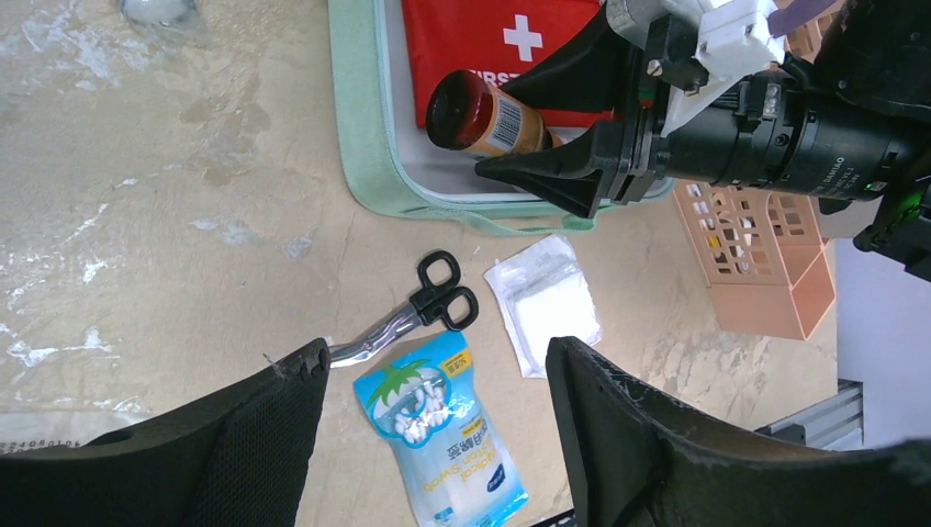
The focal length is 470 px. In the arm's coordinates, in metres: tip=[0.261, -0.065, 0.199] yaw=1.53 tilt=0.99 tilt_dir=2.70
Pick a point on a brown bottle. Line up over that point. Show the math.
Brown bottle: pixel (483, 123)
Spot straight below the gripper: (312, 316)
Gap right in the image ~ 0.066 m
Gap up in the image ~ 0.110 m
Image right, in the arm's axes = (cos(yaw), sin(yaw)) = (cos(1.53), sin(1.53)) = (0.041, 0.999)
Image up, in the arm's axes = (-sin(yaw), cos(yaw)) = (-0.999, 0.041)
Move = gap right * image right + gap up * image up = 0.066 * (0.041, 0.999) + 0.110 * (-0.999, 0.041) = (-0.107, 0.070) m
New position = tip + move = (0.261, -0.065) + (-0.107, 0.070) = (0.154, 0.005) m
Length of the move = sqrt((-0.107)**2 + 0.070**2) = 0.128 m
Lined up before the move (within 0.02 m)? 0.128 >= 0.02, so no
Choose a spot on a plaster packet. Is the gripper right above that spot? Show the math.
Plaster packet: pixel (538, 282)
Spot straight below the gripper: (312, 316)
Gap right in the image ~ 0.185 m
Gap up in the image ~ 0.026 m
Image right, in the arm's axes = (cos(yaw), sin(yaw)) = (cos(1.53), sin(1.53)) = (0.041, 0.999)
Image up, in the arm's axes = (-sin(yaw), cos(yaw)) = (-0.999, 0.041)
Move = gap right * image right + gap up * image up = 0.185 * (0.041, 0.999) + 0.026 * (-0.999, 0.041) = (-0.018, 0.186) m
New position = tip + move = (0.261, -0.065) + (-0.018, 0.186) = (0.243, 0.121) m
Length of the move = sqrt((-0.018)**2 + 0.186**2) = 0.187 m
Lined up (within 0.02 m)? 0.187 >= 0.02, so no
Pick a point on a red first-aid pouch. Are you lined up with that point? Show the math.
Red first-aid pouch: pixel (490, 37)
Spot straight below the gripper: (312, 316)
Gap right in the image ~ 0.118 m
Gap up in the image ~ 0.208 m
Image right, in the arm's axes = (cos(yaw), sin(yaw)) = (cos(1.53), sin(1.53)) = (0.041, 0.999)
Image up, in the arm's axes = (-sin(yaw), cos(yaw)) = (-0.999, 0.041)
Move = gap right * image right + gap up * image up = 0.118 * (0.041, 0.999) + 0.208 * (-0.999, 0.041) = (-0.203, 0.126) m
New position = tip + move = (0.261, -0.065) + (-0.203, 0.126) = (0.058, 0.061) m
Length of the move = sqrt((-0.203)**2 + 0.126**2) = 0.239 m
Lined up (within 0.02 m)? 0.239 >= 0.02, so no
